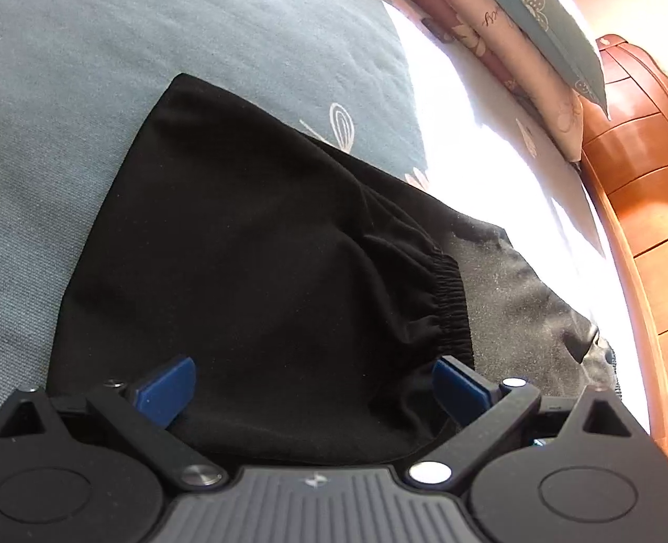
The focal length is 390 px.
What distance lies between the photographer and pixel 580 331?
460 mm

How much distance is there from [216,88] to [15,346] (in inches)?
7.20

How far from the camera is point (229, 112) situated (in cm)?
21.6

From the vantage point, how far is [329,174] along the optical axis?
0.811ft

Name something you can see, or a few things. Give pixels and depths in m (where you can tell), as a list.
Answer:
- elastic waistband [445, 302]: 0.242 m
- bed sheet [109, 45]: 0.201 m
- wooden headboard [659, 228]

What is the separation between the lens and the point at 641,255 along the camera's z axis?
2.942ft

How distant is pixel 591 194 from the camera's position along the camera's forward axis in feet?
3.595

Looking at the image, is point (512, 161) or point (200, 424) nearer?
point (200, 424)

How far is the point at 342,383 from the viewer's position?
0.210m

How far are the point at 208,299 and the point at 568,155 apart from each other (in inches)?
50.15

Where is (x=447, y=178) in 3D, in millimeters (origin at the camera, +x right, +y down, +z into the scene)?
(126, -103, 413)

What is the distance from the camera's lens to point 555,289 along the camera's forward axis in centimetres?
49.1

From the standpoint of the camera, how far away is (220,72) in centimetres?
25.4

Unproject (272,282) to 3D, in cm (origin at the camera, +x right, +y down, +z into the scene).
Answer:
(-3.3, 0.6, 20.6)

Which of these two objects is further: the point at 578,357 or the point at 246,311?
the point at 578,357

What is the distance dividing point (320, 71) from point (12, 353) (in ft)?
1.111

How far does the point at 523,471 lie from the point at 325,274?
0.183 meters

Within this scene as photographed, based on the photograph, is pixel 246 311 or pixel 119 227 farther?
pixel 246 311
